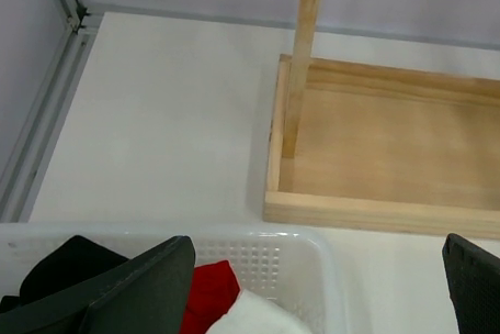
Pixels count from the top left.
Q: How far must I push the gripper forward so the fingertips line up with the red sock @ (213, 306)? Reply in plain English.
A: About 9.1 cm, forward only.
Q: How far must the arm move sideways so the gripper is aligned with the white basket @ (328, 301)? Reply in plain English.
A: Roughly 1.3 cm to the right for the white basket @ (328, 301).
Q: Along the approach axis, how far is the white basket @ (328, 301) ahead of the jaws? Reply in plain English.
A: 8.9 cm forward.
